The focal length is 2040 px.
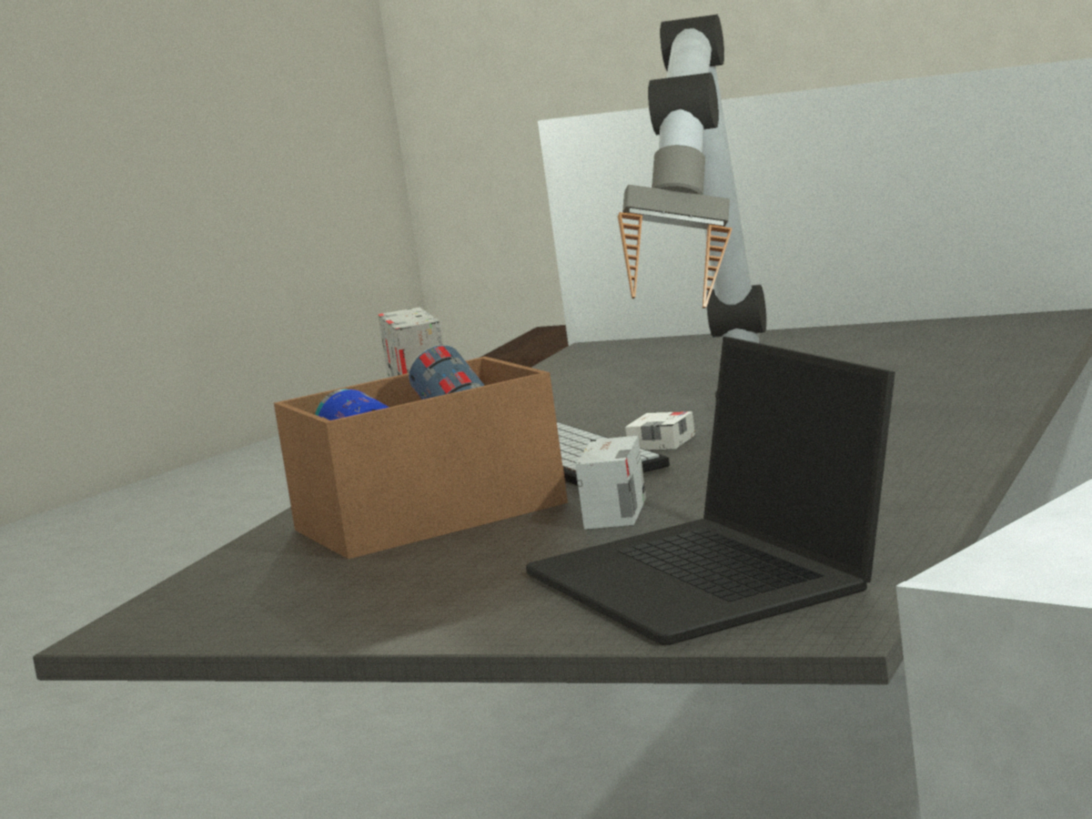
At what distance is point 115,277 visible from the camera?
6.111 meters

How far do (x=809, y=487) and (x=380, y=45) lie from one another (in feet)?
16.185

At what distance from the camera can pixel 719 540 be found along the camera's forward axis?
228.3 cm

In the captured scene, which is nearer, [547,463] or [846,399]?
[846,399]

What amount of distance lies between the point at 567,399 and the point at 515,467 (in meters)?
0.691

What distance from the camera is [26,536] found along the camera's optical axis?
568.6cm

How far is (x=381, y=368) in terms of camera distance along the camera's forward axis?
22.691ft

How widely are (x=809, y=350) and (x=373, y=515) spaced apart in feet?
3.649

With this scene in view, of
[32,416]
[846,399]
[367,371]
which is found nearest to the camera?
[846,399]

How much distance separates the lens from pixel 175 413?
629.2cm

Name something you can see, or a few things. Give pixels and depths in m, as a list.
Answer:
- laptop (757, 505): 2.273 m

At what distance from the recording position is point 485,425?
2531 millimetres

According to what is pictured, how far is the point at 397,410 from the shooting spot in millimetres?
2477

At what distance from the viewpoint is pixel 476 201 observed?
22.190 ft

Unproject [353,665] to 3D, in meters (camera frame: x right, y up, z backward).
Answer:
(-0.198, -0.264, -2.102)

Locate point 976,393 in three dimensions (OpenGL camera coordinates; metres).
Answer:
(0.608, 0.022, -2.882)

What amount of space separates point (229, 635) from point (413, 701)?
1695 millimetres

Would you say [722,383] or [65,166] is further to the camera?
[65,166]
